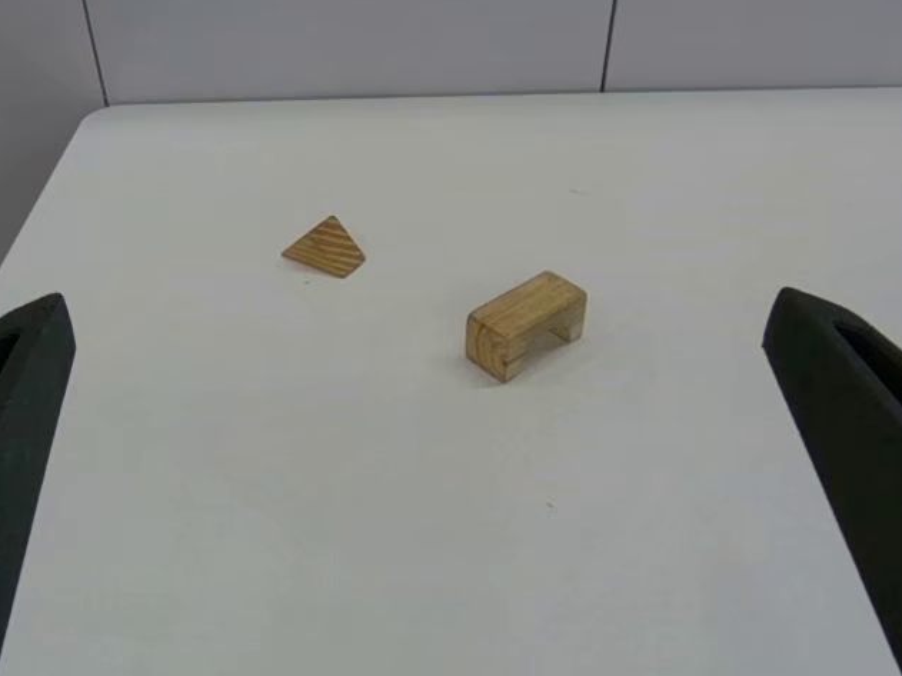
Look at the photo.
how wide the arched block near <528, 325> is?
A) 4 cm B) 6 cm C) 8 cm
A
What's nearer the camera in this picture, the arched block near <528, 325> or the triangular block near <325, 246>?
A) the arched block B) the triangular block
A
What size is the arched block near <528, 325> along its longest edge?
A) 15 cm B) 3 cm C) 7 cm D) 1 cm
C
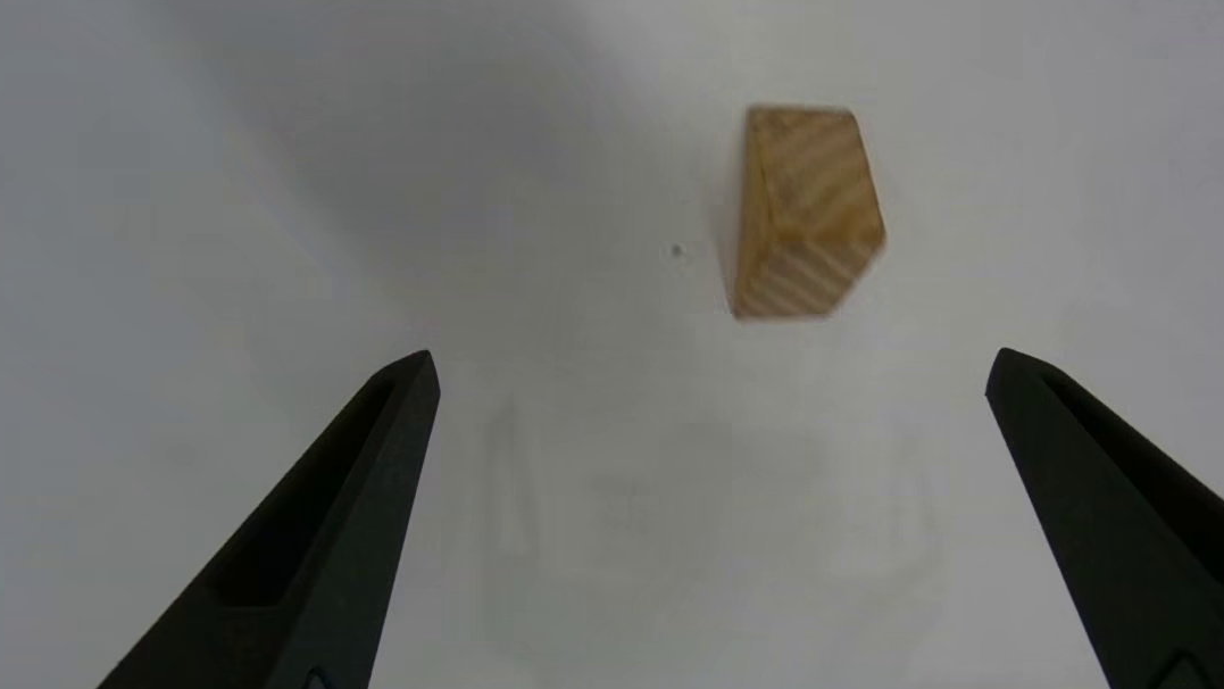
how wide the triangular building block is?
A) 13 cm B) 7 cm C) 3 cm D) 27 cm
C
What size is the triangular building block along its longest edge?
A) 19 cm B) 12 cm C) 8 cm D) 5 cm
D
